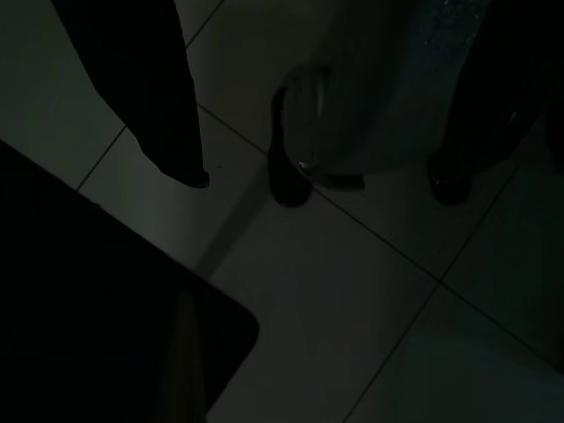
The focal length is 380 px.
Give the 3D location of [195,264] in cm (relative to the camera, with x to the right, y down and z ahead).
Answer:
(-13.9, 8.5, 62.1)

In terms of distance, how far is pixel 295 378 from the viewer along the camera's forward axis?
63.1 cm

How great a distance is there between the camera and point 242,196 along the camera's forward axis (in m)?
0.625

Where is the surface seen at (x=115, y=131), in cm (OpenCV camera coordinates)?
(-26.4, -12.6, 61.7)

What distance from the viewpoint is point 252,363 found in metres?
0.626

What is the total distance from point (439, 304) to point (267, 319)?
290mm

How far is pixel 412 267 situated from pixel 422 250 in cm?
3.3

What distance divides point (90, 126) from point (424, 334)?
642mm

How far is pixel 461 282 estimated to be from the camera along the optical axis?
63.8 cm

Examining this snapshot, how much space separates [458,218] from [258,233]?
0.334 m

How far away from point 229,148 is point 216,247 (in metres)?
0.161

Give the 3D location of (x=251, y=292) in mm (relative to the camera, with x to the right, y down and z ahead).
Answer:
(-50, 132, 626)

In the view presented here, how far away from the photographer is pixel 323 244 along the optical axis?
63.0 cm

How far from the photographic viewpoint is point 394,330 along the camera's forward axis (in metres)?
0.636

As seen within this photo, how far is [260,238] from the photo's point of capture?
626 millimetres

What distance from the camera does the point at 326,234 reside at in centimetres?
63.0

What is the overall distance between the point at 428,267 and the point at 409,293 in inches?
2.05

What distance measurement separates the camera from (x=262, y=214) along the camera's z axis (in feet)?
2.053
